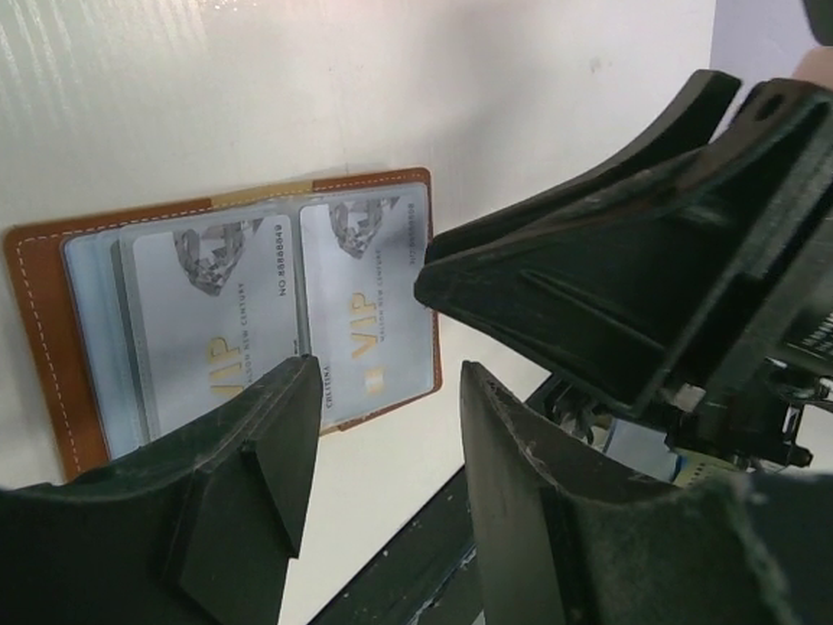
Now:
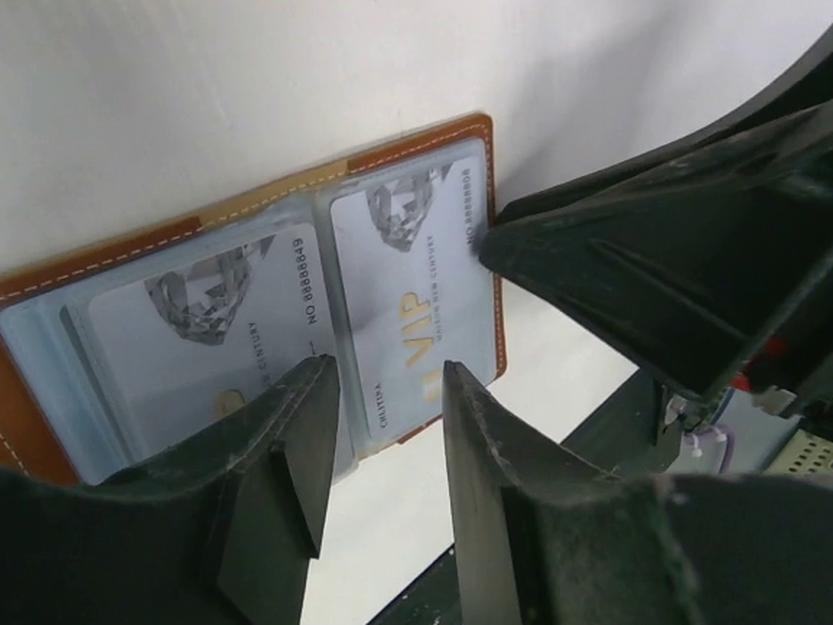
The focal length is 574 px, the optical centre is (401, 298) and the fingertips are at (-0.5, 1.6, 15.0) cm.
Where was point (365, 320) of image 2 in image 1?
[321, 307]
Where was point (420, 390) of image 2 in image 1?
[363, 382]
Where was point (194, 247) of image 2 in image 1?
[206, 218]
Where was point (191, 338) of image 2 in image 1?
[197, 286]
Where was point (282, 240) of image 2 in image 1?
[267, 223]
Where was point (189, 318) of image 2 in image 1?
[198, 269]
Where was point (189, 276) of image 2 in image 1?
[203, 235]
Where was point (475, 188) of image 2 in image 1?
[418, 220]
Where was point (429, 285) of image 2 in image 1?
[375, 290]
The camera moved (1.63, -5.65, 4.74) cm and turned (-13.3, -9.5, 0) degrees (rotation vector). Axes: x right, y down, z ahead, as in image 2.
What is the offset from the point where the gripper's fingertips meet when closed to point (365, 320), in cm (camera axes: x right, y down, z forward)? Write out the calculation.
Same point in image 1: (321, 307)
Lens distortion: small
Without the rotation = (321, 307) rotated by (13.3, 9.5, 0) degrees = (416, 172)
Shift in y = 172 - 320 = -148 px
Pixels from centre = 172 - 298 = -126 px
Depth = (focal length * move down - pixels from centre * move ahead) / shift = (574 * (-5.65) - (-126) * 4.74) / (-148) = (-3243.1 - (-597.24)) / (-148) = -2645.86 / (-148) = 17.9 cm
Right of the camera = (x - centre x) * depth / focal length = (365 - 401) * 17.9 / 574 = -1.1 cm
Down from the camera = (y - centre y) * depth / focal length = (320 - 298) * 17.9 / 574 = 0.7 cm
From the fingertips = (right, down, depth) - fingertips = (-1.1, 0.7, 17.9) - (-0.5, 1.6, 15.0) = (-0.6, -0.9, 2.9) cm
Is that point where the fingertips would close? no
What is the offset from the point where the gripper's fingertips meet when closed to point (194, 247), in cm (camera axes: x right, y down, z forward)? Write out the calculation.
Same point in image 1: (206, 218)
Lens distortion: small
Without the rotation = (206, 218) rotated by (13.3, 9.5, 0) degrees = (299, 81)
Shift in y = 81 - 247 = -166 px
Pixels from centre = 81 - 298 = -217 px
Depth = (focal length * move down - pixels from centre * move ahead) / shift = (574 * (-5.65) - (-217) * 4.74) / (-166) = (-3243.1 - (-1028.58)) / (-166) = -2214.52 / (-166) = 13.3 cm
Right of the camera = (x - centre x) * depth / focal length = (194 - 401) * 13.3 / 574 = -4.8 cm
Down from the camera = (y - centre y) * depth / focal length = (247 - 298) * 13.3 / 574 = -1.2 cm
From the fingertips = (right, down, depth) - fingertips = (-4.8, -1.2, 13.3) - (-0.5, 1.6, 15.0) = (-4.3, -2.8, -1.7) cm
Is that point where the fingertips would close? no
